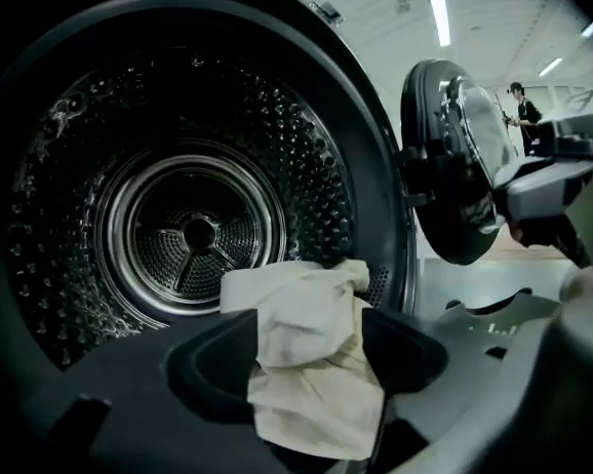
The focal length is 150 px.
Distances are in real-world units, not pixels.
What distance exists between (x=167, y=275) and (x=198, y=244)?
0.129 m

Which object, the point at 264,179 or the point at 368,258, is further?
the point at 264,179

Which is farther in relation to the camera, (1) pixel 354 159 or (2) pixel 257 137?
(2) pixel 257 137

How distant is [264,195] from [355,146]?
402mm

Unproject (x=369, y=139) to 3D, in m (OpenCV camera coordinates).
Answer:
(0.095, -0.131, 0.171)

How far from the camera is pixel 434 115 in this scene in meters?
0.135

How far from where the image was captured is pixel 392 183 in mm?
189

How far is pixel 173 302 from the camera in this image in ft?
1.223

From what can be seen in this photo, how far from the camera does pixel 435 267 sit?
21.15 inches

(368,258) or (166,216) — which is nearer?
(368,258)

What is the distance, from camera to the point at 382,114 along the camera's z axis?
0.166m

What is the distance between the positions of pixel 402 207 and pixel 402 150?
0.084 m

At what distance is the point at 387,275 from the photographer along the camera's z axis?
204mm

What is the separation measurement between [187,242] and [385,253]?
503 mm

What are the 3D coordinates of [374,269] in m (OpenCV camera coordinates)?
(0.122, 0.051, 0.221)

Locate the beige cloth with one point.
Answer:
(309, 364)

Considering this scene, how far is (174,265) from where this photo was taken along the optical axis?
1.280 feet

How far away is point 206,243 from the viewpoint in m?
0.452
